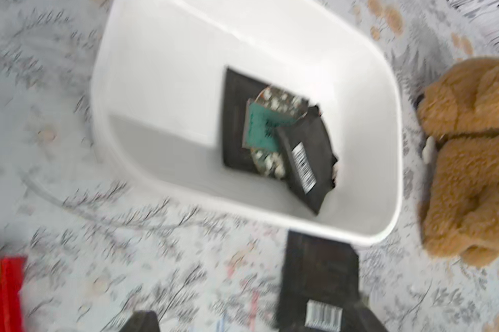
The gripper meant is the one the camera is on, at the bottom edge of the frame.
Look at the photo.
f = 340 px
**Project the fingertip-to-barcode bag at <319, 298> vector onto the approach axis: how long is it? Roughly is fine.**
13 cm

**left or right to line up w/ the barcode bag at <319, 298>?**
Right

